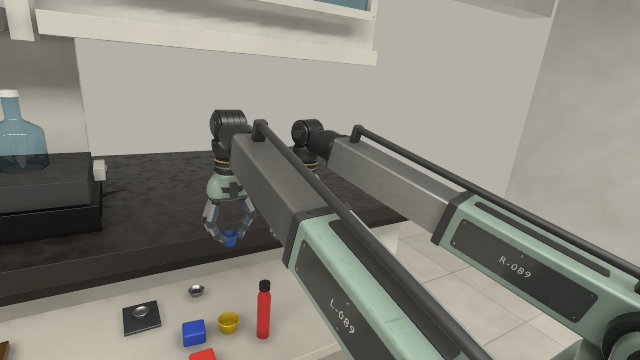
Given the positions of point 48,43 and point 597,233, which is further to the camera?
point 597,233

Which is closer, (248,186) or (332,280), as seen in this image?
(332,280)

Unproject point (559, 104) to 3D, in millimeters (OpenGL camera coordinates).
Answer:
(2420, 763, -3461)

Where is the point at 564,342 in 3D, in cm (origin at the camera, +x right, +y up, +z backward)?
(150.4, -100.0, -210.7)

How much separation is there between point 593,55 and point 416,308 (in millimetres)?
3963

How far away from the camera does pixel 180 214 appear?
1132 mm

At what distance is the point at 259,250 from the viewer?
3.667 ft

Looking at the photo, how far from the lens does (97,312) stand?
863mm

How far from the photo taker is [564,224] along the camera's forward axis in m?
3.525

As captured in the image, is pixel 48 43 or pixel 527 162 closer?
pixel 48 43

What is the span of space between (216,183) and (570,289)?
2.017 feet

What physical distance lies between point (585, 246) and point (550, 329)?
7.330 feet

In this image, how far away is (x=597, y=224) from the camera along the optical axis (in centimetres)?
328.0

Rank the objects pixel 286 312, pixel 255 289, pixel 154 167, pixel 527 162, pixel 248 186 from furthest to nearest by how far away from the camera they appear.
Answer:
pixel 527 162 > pixel 154 167 > pixel 255 289 > pixel 286 312 > pixel 248 186

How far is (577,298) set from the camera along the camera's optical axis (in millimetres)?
466

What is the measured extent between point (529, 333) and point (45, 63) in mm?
2796

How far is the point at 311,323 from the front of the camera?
0.890m

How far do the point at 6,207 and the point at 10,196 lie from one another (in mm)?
31

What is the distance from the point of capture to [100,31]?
0.959 m

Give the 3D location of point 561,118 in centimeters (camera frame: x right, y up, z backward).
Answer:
(243.8, 62.1, -345.7)

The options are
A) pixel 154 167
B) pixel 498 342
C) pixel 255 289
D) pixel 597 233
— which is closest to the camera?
pixel 255 289

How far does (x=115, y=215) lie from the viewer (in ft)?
3.563

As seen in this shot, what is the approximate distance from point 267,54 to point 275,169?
32.68 inches
